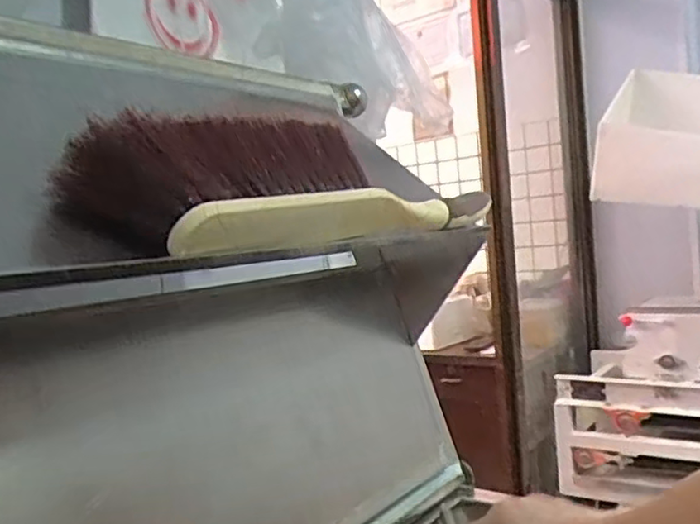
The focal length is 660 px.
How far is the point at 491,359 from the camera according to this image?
7.257 feet

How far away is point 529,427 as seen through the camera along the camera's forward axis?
85.42 inches

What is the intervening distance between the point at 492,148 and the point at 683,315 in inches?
27.22

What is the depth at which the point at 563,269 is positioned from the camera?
2.503 meters

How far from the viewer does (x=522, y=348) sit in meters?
2.144

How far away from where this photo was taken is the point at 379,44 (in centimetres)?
104.5

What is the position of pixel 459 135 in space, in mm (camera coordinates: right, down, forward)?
(483, -559, 2903)

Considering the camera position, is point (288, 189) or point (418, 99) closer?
point (288, 189)

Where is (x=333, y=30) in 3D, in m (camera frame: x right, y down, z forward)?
(-0.025, -0.339, 0.962)

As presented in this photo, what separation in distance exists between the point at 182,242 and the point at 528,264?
2.396m

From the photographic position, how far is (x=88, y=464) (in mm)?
631

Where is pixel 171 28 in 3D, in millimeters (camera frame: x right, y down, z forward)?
(-238, -312, 880)

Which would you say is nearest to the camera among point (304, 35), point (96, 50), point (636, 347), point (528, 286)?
point (96, 50)

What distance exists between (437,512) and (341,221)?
1.120 feet

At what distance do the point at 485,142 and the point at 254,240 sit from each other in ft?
5.467

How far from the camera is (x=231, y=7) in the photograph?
2.954 ft

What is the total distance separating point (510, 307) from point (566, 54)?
0.951m

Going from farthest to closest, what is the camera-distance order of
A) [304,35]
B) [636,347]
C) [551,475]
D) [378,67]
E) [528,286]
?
[528,286]
[551,475]
[636,347]
[378,67]
[304,35]

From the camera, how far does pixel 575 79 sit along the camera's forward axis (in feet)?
7.804

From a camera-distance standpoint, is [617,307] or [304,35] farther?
[617,307]

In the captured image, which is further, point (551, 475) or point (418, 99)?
point (551, 475)

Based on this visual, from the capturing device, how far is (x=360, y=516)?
1.760ft

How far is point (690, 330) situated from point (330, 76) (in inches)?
50.12
